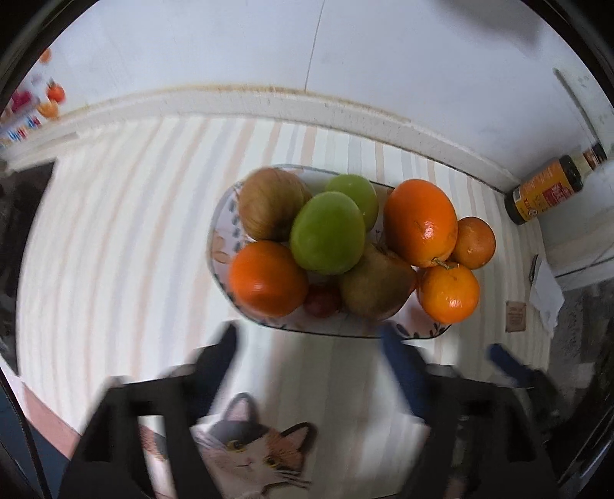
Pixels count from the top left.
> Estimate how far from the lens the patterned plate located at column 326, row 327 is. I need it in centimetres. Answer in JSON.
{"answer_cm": 19.2}
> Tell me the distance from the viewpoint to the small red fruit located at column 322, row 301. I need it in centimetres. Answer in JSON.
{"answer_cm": 18.7}
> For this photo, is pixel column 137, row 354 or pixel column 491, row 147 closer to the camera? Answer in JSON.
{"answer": "pixel column 137, row 354"}
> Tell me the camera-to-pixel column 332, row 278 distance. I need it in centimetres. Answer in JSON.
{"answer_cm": 19.4}
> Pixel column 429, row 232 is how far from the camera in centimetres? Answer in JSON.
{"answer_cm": 17.8}
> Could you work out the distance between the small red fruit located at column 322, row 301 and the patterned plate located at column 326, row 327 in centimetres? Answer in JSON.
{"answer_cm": 2.4}
